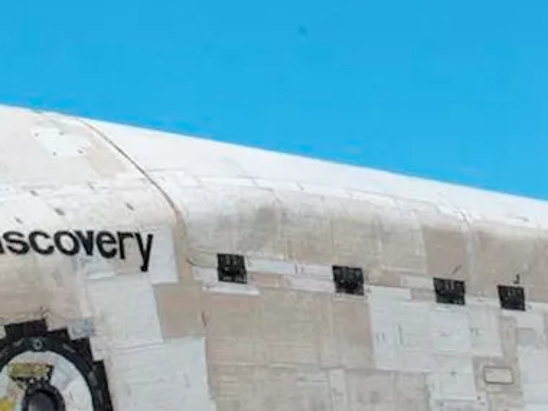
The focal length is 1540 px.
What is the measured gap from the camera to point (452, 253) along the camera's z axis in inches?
316

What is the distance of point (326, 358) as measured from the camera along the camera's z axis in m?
7.31

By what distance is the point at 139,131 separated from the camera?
7.80m

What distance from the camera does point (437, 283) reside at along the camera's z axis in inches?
312

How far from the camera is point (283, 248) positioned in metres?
7.34

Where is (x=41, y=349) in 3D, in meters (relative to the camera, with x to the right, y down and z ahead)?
(-0.94, 0.59, 6.49)

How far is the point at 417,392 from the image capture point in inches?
300

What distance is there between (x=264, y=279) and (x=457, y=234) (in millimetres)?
1351

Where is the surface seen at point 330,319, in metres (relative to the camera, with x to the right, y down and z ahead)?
(0.27, 0.54, 7.38)

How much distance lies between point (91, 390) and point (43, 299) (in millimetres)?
424

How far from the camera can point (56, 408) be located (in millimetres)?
6473

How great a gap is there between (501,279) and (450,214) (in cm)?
45

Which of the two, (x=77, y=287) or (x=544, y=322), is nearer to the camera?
(x=77, y=287)

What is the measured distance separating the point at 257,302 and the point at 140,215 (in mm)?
675

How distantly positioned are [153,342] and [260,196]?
1.00 metres

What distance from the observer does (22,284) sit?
6514 mm

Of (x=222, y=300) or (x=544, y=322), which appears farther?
(x=544, y=322)

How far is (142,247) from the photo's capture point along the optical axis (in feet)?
22.5

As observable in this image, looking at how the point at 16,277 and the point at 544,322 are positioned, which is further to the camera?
the point at 544,322

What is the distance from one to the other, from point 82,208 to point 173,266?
0.46 m

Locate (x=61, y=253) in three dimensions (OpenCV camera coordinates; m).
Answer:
(-0.88, 0.20, 6.64)
